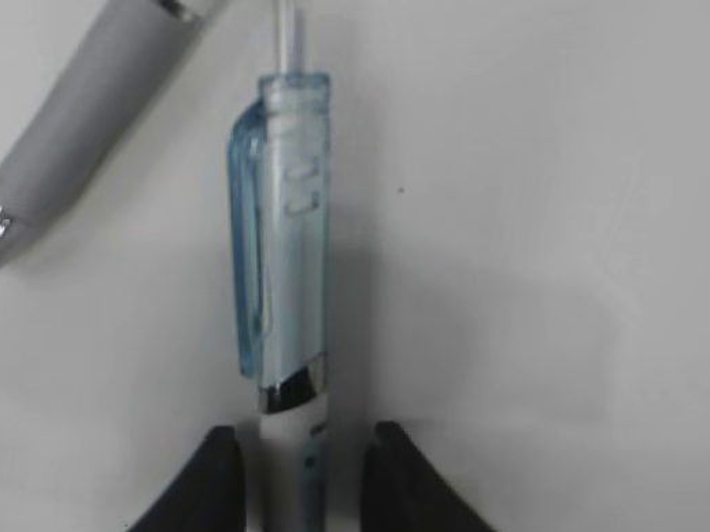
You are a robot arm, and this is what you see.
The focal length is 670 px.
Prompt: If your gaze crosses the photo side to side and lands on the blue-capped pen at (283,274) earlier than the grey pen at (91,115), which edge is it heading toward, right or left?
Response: Left.

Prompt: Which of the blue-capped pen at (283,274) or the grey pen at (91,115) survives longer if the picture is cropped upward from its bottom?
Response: The grey pen.

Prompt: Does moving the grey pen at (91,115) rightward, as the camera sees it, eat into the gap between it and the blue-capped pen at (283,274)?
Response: Yes.

